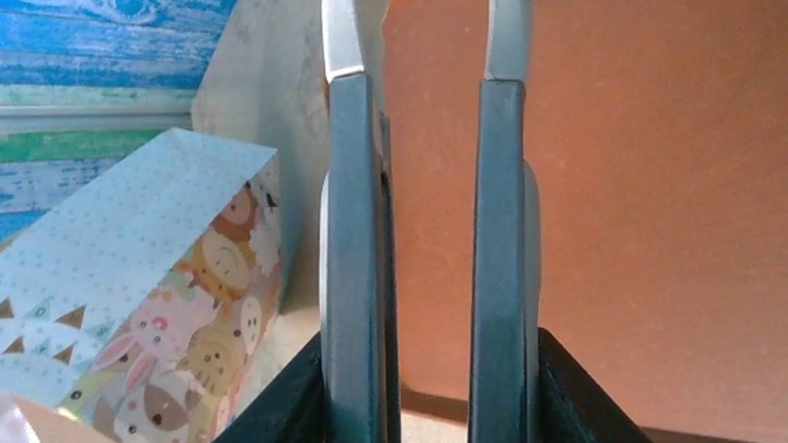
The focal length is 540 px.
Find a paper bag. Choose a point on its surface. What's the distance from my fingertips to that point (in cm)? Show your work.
Where the fingertips would meet: pixel (432, 355), depth ≈ 9.6 cm
Paper bag: pixel (132, 302), depth ≈ 34.1 cm
Ahead = object depth - fingertip depth = 34.1 - 9.6 = 24.5 cm
Right of the fingertips ≈ -18.8 cm
Down from the fingertips ≈ 5.1 cm
Distance = sqrt(ahead^2 + right^2 + down^2) = sqrt(24.5^2 + (-18.8)^2 + 5.1^2) = 31.3 cm
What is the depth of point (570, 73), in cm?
22.9
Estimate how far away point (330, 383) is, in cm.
7.6
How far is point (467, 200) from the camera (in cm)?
29.4
